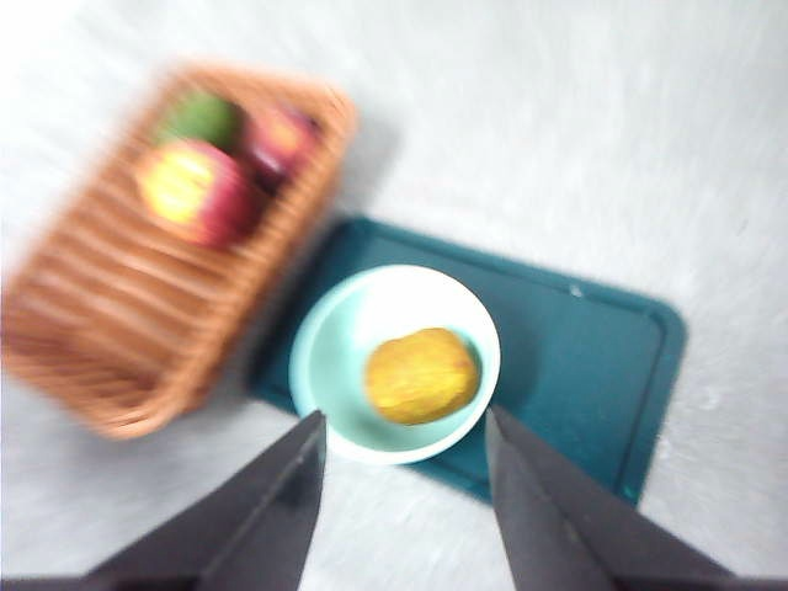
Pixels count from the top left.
- Is the breadth of the orange-brown fruit @ (421, 376) smaller than 2 in?
= No.
- If I'm looking through this camera, how far away is the orange-brown fruit @ (421, 376), in inches? A rough figure will do. Leave out the unit.
= 13
- How far does the dark flat rectangular tray @ (579, 371) sit from the teal bowl @ (330, 357), in inches? A rough figure will do. Leave out the unit.
= 6
